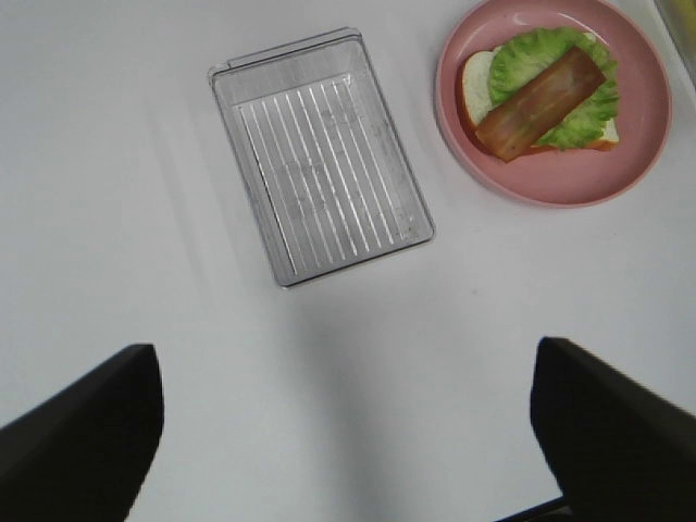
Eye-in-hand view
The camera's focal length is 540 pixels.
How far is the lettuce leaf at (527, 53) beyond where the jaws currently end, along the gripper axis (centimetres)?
Approx. 40.6cm.
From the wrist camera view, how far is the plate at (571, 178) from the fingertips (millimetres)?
Approx. 424mm.
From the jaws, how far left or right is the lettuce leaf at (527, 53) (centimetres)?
16.9cm to the right.
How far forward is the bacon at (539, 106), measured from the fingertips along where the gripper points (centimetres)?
Approx. 37.3cm.
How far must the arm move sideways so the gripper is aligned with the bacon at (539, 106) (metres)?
0.173m to the right.
